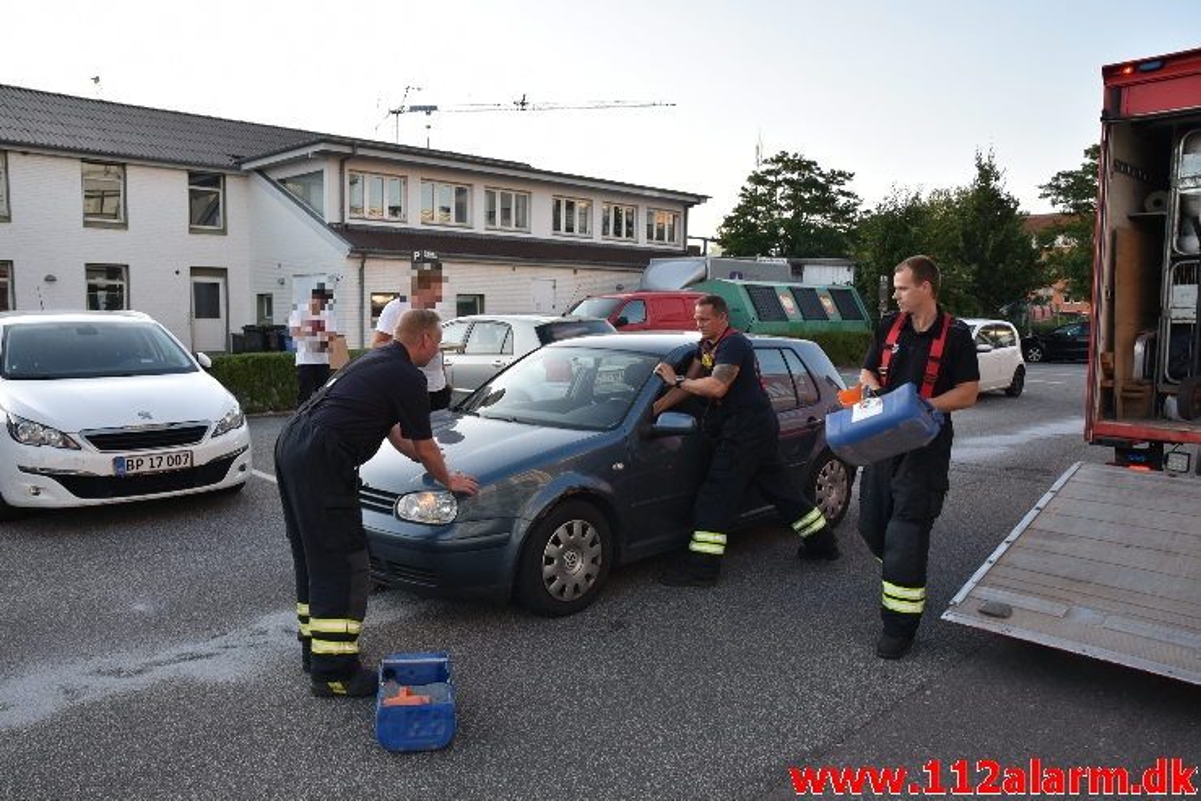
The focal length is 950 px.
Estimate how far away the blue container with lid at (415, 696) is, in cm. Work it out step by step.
Opposite edges: (414, 652), (414, 752)
Real size ≈ 37.7 cm
Size in the image = 752 − 652 = 100 px
Depth = focal length × real size ÷ size in the image = 950 × 37.7 ÷ 100 = 358.1 cm
